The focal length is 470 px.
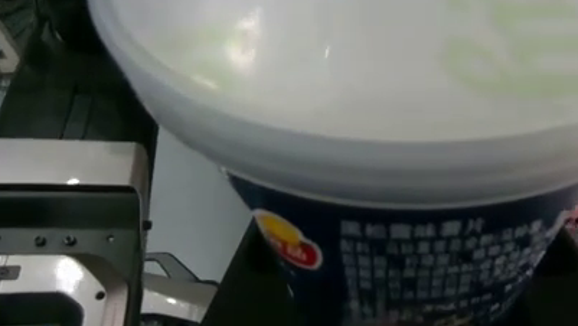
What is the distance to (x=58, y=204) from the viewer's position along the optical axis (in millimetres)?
447

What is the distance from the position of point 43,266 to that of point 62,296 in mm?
32

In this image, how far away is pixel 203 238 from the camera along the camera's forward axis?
1216mm

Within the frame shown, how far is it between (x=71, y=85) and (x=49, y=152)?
8.0cm

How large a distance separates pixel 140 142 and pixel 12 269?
0.486 feet

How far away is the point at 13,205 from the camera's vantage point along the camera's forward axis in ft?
1.451

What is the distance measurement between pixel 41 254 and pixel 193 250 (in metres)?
0.777

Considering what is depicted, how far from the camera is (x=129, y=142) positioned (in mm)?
480

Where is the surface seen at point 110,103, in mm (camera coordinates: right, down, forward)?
(-176, -61, 499)

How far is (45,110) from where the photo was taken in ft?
1.580

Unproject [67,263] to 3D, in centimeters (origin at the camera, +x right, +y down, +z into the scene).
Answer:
(-18.5, 8.4, 43.1)

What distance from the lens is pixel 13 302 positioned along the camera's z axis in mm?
412

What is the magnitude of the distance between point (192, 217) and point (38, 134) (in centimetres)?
80.3

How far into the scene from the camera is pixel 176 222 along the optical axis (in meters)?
1.250

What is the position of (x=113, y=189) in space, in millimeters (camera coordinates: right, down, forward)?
(-155, 23, 450)

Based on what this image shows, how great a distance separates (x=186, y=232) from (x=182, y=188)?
0.131 meters

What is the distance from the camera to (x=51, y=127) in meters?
0.472

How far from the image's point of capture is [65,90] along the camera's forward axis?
0.497m
